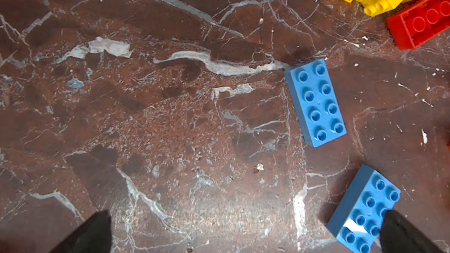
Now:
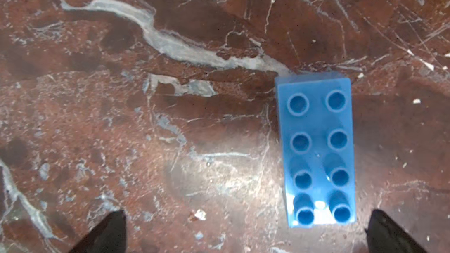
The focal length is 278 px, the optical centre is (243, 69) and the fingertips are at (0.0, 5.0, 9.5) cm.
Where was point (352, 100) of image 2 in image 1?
[327, 69]
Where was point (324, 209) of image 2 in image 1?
[330, 130]
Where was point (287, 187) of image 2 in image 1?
[308, 124]
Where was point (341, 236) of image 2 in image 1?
[341, 152]
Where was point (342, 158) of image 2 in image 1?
[331, 99]
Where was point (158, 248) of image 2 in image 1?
[239, 199]
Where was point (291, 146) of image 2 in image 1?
[305, 100]
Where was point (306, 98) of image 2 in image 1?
[306, 72]
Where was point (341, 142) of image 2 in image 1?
[328, 91]
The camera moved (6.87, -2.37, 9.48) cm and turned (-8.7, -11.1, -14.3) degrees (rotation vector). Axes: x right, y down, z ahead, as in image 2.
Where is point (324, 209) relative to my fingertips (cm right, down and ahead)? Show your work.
Same point in image 1: (330, 130)
Lens distortion: small
Corrected for the turn = (330, 130) rotated by (8.7, 11.1, 14.3) degrees = (376, 117)
Disparity in y = 117 - 209 = -92 px
Pixels from centre = 117 - 69 = 48 px
Depth = (focal length * move down - pixels from centre * move ahead) / disparity = (278 * (-2.37) - 48 * 9.48) / (-92) = (-658.86 - 455.04) / (-92) = -1113.9 / (-92) = 12.1 cm
Right of the camera ≈ 3.5 cm
Down from the camera ≈ 5.7 cm
From the fingertips = (right, down, depth) - fingertips = (3.5, 5.7, 12.1) - (0.0, 5.0, 9.5) = (3.5, 0.7, 2.6) cm
Between the fingers? no
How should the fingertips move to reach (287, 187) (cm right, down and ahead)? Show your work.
Same point in image 1: (308, 124)
Lens distortion: small
Corrected for the turn = (308, 124) rotated by (8.7, 11.1, 14.3) degrees = (354, 105)
Disparity in y = 105 - 187 = -82 px
Pixels from centre = 105 - 69 = 36 px
Depth = (focal length * move down - pixels from centre * move ahead) / disparity = (278 * (-2.37) - 36 * 9.48) / (-82) = (-658.86 - 341.28) / (-82) = -1000.14 / (-82) = 12.2 cm
Right of the camera ≈ 1.9 cm
Down from the camera ≈ 4.9 cm
From the fingertips = (right, down, depth) - fingertips = (1.9, 4.9, 12.2) - (0.0, 5.0, 9.5) = (1.9, -0.1, 2.7) cm
Between the fingers? no
